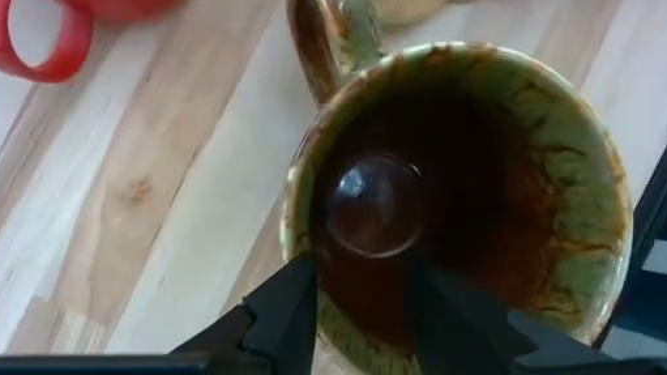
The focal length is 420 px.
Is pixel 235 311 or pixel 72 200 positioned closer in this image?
pixel 235 311

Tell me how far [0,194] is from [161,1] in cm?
13.0

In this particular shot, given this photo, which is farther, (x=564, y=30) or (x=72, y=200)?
(x=564, y=30)

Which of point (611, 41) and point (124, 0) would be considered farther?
point (611, 41)

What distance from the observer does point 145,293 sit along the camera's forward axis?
22.7 cm

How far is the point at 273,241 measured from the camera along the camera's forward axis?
0.238 meters

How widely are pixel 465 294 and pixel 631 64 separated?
0.272 metres

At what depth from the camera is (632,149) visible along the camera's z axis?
0.275 meters

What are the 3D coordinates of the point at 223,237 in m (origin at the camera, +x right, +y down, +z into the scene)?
(-0.061, 0.028, 0.233)

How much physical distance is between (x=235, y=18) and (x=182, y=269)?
0.140 metres

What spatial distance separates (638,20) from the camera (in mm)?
272

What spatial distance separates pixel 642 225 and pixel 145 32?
0.324 m

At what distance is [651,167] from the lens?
278mm

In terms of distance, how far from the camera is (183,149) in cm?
22.8

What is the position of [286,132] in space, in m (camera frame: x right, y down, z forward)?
(-0.026, -0.030, 0.236)

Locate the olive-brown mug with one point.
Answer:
(465, 204)

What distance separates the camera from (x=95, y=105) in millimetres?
220

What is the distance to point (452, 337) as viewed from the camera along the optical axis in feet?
0.246
